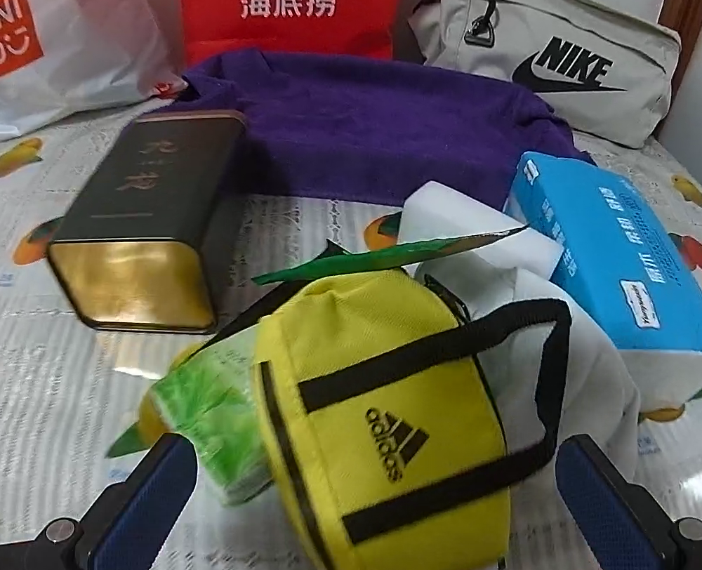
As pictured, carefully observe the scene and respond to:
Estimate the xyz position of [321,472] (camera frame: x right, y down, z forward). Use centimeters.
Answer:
(-1.0, 6.0, 12.9)

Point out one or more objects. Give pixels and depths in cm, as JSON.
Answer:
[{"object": "small green pack", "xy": [208, 416], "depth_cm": 14.6}, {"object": "grey bag", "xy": [546, 52], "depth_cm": 38.8}, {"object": "dark tin", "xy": [152, 219], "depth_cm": 16.7}, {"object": "purple towel", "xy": [377, 137], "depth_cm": 34.5}]

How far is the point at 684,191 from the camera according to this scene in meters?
0.389

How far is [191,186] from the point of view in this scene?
185 mm

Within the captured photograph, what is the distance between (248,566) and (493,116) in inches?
16.83

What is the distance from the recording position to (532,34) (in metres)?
0.383

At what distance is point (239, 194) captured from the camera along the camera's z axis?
24.3 centimetres

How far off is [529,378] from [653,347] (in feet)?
0.211

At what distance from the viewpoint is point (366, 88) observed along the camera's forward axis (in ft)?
1.369

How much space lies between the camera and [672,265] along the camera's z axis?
0.603 feet

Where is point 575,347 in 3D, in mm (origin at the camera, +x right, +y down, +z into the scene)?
(83, 23, 144)

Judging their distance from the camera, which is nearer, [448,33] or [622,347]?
[622,347]

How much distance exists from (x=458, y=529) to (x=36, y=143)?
1.553 ft

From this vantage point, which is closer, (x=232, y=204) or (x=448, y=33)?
(x=232, y=204)

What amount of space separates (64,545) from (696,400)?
298 millimetres

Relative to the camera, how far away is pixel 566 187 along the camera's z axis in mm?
224

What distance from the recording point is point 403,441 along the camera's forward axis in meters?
0.134

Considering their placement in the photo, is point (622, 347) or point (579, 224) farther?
point (579, 224)
